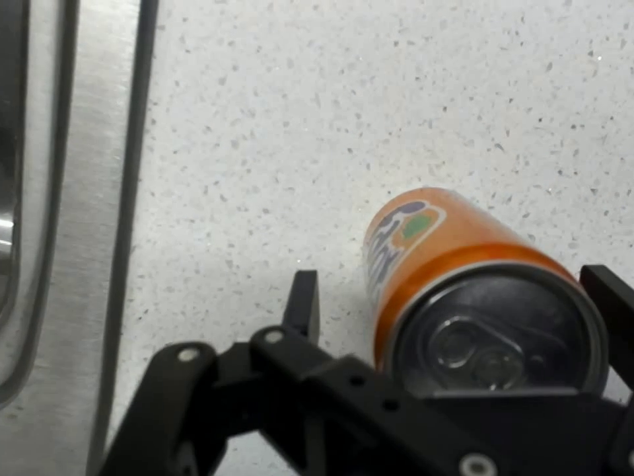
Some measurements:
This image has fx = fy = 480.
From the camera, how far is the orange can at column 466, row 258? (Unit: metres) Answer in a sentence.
From where the picture was taken, the orange can at column 466, row 258 is about 0.115 metres away.
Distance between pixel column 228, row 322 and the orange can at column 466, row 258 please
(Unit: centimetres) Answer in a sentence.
The direct distance between pixel column 228, row 322 and the orange can at column 466, row 258 works out to 13.9 centimetres.
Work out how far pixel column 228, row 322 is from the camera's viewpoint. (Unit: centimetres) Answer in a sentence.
Along the camera's viewing axis, pixel column 228, row 322 is 22.6 centimetres out.
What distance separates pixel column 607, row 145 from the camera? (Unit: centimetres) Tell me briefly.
The depth of pixel column 607, row 145 is 19.5 centimetres.
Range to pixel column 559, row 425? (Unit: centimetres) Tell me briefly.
The depth of pixel column 559, row 425 is 8.2 centimetres.
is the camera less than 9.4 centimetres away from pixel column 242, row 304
Nope.
